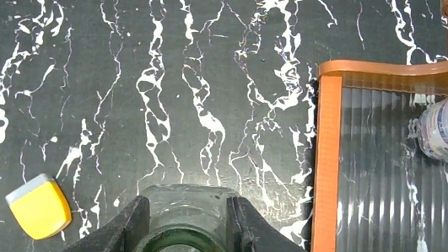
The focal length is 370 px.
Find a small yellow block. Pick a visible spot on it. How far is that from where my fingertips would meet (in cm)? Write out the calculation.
Where the fingertips would meet: at (190, 204), depth ≈ 14.9 cm
Small yellow block: at (39, 206), depth ≈ 33.5 cm
Forward = object depth − fingertip depth = 33.5 − 14.9 = 18.6 cm
Right of the fingertips ≈ -14.9 cm
Down from the fingertips ≈ 2.4 cm
Total distance = √(forward² + right² + down²) = √(18.6² + (-14.9)² + 2.4²) = 24.0 cm
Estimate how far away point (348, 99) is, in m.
0.370
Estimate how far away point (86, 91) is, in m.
0.374
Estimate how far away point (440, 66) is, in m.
0.324
